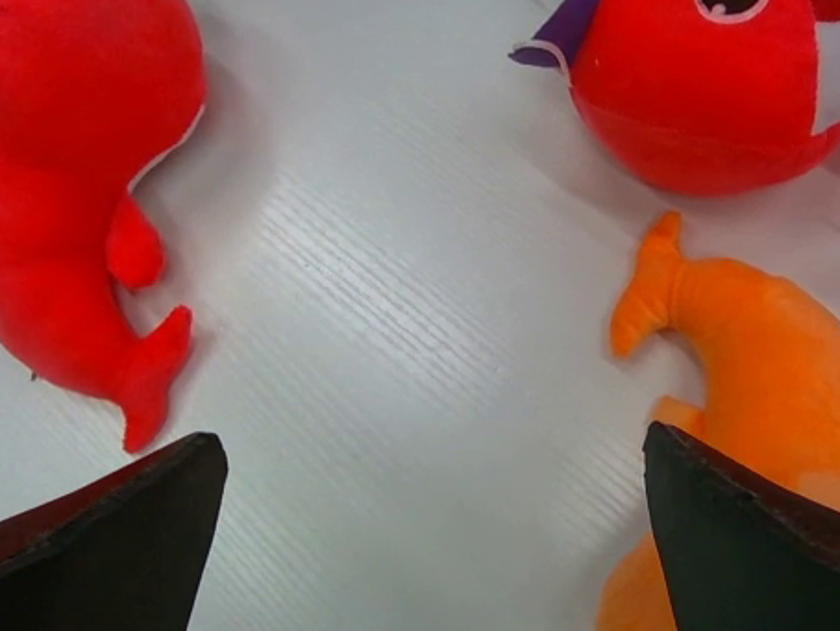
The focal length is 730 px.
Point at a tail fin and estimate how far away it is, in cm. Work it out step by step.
Location: (160, 356)
Endpoints: (127, 448), (177, 308)
Size in the image = √((177 - 127)² + (448 - 308)²) = 149 px
Physical size ≈ 6.6 cm
Depth = focal length × physical size / size in the image = 730 × 6.6 / 149 = 32.3 cm
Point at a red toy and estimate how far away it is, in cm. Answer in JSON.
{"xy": [56, 76], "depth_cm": 27.7}
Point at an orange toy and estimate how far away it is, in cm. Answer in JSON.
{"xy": [800, 409], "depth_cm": 24.4}
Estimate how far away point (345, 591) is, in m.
0.305
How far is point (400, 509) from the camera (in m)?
0.311
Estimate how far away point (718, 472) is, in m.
0.112
